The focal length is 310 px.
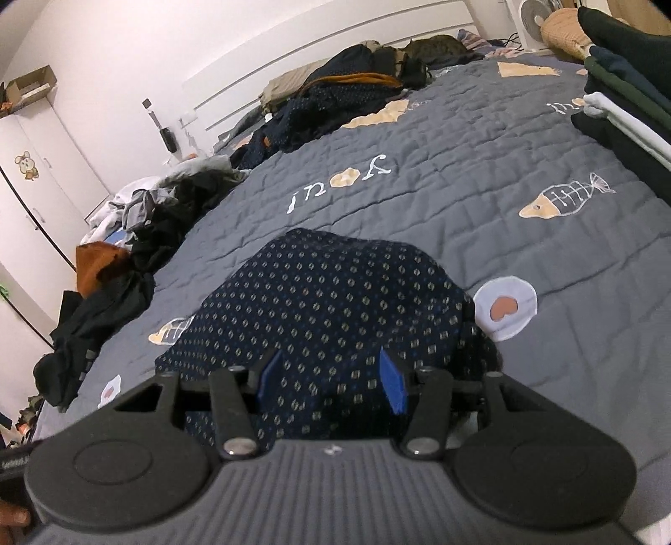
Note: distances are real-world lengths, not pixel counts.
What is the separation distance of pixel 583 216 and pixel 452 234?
0.157 metres

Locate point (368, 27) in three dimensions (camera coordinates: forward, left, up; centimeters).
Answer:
(123.7, -18.7, 134.8)

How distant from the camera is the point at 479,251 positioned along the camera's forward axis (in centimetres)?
29.7

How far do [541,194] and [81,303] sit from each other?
0.874m

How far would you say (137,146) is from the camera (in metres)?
1.798

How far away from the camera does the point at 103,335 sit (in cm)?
53.0

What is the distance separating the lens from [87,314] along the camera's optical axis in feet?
1.734

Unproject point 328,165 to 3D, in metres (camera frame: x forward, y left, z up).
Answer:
(0.630, 0.010, 0.245)

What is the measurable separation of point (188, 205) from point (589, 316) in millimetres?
838

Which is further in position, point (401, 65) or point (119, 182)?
point (119, 182)

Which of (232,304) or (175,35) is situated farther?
(175,35)

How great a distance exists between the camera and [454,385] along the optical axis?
0.285 ft

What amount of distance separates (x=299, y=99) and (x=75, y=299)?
2.678 ft

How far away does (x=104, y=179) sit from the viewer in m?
1.952

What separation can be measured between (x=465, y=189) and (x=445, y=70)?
877mm

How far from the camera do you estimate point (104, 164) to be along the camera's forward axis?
1864 mm

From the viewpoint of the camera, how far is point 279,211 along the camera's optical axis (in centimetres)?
56.3

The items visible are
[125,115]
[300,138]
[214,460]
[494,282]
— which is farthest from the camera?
[125,115]

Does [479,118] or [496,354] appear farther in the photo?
[479,118]

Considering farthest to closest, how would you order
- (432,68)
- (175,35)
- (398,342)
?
(175,35) → (432,68) → (398,342)

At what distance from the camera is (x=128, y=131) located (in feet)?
5.609

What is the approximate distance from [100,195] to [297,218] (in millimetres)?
2365

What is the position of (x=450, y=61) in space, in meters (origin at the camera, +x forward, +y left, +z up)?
(0.946, -0.466, 0.873)
